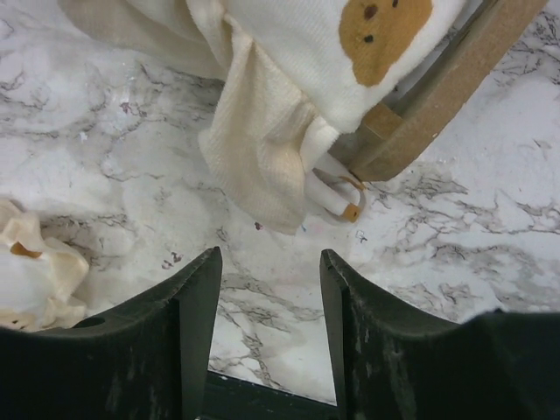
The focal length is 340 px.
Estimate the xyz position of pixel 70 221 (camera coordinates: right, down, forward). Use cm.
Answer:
(-19.0, 0.8, 30.4)

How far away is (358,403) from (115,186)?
28.3 cm

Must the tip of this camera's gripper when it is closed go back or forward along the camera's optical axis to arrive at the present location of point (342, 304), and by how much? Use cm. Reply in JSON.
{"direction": "back", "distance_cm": 5.7}

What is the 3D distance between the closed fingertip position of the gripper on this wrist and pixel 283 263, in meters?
0.145

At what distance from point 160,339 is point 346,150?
0.696 ft

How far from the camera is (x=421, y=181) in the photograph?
27.7cm

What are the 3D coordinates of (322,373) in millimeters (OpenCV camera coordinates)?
(35, 140, 298)

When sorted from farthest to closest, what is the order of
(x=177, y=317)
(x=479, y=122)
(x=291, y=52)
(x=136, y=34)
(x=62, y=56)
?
(x=62, y=56) → (x=479, y=122) → (x=136, y=34) → (x=291, y=52) → (x=177, y=317)

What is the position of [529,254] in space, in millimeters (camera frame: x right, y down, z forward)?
(201, 34, 275)

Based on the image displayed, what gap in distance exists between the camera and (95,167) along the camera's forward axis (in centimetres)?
29.8

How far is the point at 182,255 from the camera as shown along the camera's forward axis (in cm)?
29.8

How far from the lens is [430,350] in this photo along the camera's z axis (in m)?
0.043

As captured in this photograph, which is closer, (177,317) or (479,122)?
(177,317)

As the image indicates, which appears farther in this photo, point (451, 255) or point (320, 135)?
point (451, 255)

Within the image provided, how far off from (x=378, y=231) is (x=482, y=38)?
0.177 meters

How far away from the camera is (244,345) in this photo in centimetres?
30.1

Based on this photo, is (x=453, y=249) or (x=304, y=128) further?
(x=453, y=249)

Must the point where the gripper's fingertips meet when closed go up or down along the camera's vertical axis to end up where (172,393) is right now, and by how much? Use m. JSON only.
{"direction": "down", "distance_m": 0.027}

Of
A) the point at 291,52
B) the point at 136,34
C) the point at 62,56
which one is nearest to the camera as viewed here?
the point at 291,52

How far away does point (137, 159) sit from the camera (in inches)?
11.58

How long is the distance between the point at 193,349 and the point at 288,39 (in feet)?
0.381

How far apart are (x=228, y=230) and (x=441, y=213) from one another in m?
0.176

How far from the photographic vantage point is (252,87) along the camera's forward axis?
149mm

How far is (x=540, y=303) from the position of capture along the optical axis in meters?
0.278

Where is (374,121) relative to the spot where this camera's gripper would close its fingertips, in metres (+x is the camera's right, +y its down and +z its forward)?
(0.048, -0.061, 0.007)

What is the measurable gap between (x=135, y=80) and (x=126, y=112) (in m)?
0.028

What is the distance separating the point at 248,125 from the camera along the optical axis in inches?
6.29
